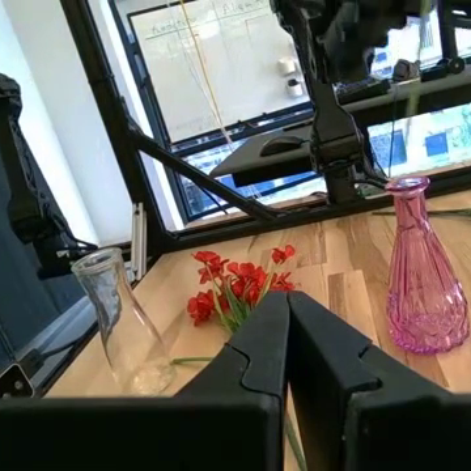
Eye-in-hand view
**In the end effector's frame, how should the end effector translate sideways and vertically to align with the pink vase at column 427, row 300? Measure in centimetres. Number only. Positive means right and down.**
14.2, 12.4

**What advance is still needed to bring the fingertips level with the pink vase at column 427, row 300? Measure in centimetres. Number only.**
22.7

